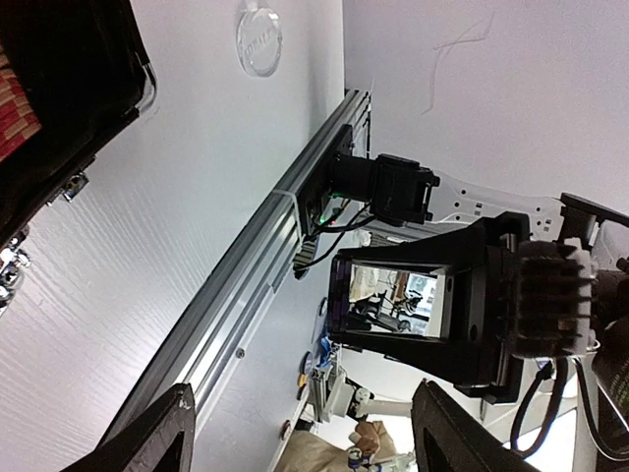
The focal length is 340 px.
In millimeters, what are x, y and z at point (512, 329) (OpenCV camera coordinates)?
(59, 28, 80)

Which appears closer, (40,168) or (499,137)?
(40,168)

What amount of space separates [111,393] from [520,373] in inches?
9.89

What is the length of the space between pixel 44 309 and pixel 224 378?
21.7cm

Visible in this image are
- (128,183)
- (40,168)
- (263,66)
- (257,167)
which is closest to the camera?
(40,168)

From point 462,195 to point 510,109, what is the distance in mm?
231

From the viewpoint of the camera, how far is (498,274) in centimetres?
14.5

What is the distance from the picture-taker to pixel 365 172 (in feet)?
1.44

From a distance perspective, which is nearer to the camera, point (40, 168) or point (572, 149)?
point (40, 168)

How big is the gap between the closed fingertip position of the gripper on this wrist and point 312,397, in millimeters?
808

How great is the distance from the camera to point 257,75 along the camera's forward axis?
10.41 inches

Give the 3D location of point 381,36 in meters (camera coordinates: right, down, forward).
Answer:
(0.123, -0.310, 0.466)

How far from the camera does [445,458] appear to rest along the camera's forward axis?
7.1 cm

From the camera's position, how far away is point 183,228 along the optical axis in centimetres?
23.3

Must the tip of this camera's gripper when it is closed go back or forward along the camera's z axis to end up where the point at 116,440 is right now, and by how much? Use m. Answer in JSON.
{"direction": "back", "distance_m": 0.035}

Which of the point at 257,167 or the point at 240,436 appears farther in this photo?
the point at 240,436

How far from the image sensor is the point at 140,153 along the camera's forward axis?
178 millimetres

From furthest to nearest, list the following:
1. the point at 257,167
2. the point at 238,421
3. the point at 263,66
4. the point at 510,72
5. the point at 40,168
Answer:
the point at 510,72
the point at 238,421
the point at 257,167
the point at 263,66
the point at 40,168

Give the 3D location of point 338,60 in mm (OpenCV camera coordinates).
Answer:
(50, -252, 451)

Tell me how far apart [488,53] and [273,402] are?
0.66 meters

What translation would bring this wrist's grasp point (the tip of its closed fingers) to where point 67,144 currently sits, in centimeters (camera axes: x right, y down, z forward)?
(-8.6, -8.4, 0.5)

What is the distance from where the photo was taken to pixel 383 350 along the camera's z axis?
6.14 inches

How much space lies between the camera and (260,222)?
1.133 feet

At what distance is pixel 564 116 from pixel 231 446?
719 millimetres

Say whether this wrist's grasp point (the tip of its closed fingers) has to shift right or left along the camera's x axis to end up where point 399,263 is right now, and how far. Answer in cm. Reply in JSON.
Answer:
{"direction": "right", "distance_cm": 4.8}

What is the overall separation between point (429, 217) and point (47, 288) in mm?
403

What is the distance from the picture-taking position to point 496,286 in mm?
144
